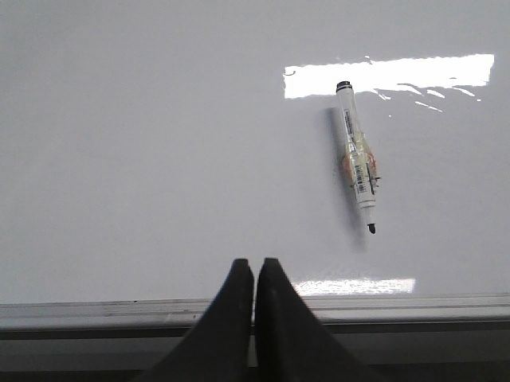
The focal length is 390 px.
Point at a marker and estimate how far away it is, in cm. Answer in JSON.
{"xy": [358, 161], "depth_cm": 33.3}
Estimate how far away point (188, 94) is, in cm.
37.7
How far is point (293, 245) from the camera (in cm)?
33.1
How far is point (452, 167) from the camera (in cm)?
35.5
